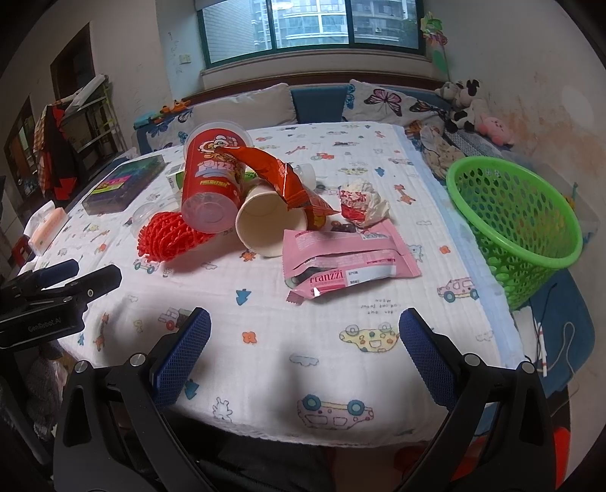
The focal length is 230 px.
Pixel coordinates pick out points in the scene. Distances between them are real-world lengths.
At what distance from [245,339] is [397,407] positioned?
5.31 inches

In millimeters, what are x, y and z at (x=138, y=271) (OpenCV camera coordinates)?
(-222, 37, 253)

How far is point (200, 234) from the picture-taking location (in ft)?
0.738

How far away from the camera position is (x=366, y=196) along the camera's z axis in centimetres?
24.4

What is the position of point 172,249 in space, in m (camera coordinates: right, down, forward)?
(-0.138, 0.006, 0.217)

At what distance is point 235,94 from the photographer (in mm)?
1377

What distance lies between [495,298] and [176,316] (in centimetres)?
32.5

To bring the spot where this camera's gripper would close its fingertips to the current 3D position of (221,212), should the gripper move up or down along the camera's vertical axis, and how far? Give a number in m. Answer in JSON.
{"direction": "up", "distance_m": 0.066}

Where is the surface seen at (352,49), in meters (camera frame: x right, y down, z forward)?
(0.399, -1.625, 1.411)

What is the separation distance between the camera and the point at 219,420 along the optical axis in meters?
0.135

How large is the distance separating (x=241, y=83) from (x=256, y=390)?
1.783 meters

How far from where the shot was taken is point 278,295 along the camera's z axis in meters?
0.215

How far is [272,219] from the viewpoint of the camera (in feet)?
0.769

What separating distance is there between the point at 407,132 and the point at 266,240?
1.147 m

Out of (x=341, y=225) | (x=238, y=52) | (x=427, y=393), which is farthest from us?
(x=238, y=52)

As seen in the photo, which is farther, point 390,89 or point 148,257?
point 390,89

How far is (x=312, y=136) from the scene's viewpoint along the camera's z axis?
0.534 metres

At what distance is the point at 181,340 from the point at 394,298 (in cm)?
17.9

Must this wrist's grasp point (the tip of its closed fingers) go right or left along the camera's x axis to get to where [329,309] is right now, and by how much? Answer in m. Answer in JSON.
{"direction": "right", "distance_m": 0.021}

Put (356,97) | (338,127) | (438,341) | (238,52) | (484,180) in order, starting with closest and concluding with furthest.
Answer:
(438,341) → (484,180) → (338,127) → (356,97) → (238,52)

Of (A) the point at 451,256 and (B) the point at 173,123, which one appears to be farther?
(B) the point at 173,123

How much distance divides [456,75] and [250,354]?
1837mm

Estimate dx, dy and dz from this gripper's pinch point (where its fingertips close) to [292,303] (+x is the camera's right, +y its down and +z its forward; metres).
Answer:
(-0.013, 0.017, 0.077)

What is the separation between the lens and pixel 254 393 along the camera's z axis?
0.150 m

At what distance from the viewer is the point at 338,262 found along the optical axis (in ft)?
0.666

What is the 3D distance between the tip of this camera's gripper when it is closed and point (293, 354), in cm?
6.7

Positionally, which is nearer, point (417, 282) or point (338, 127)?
point (417, 282)
